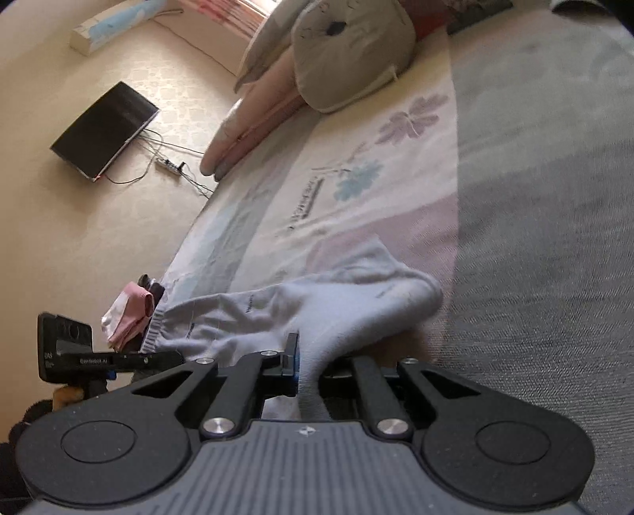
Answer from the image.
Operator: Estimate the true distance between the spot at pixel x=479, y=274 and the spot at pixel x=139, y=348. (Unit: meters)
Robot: Approximately 0.981 m.
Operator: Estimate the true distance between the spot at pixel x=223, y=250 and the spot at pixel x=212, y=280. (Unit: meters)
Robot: Approximately 0.080 m.
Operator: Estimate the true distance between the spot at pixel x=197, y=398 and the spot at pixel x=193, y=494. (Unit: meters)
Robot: Approximately 0.035 m.
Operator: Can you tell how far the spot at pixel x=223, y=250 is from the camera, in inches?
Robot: 22.9 in or so.
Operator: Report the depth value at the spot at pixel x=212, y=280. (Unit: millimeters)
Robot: I'd say 529 mm.
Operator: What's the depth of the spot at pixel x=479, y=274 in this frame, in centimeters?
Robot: 14.9 cm.
